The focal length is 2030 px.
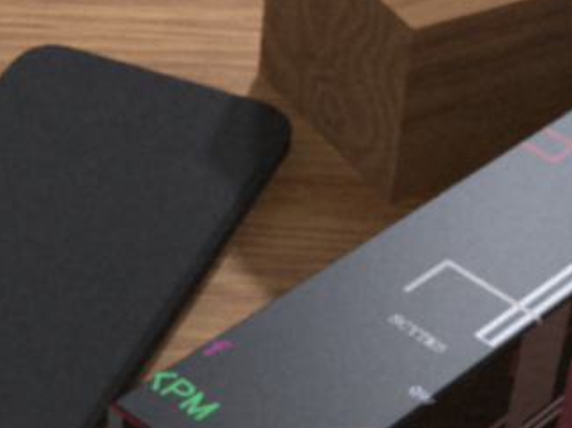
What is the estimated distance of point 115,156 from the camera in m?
0.464

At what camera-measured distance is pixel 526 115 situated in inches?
18.86

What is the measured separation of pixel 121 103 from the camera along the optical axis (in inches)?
18.90

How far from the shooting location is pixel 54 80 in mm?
485
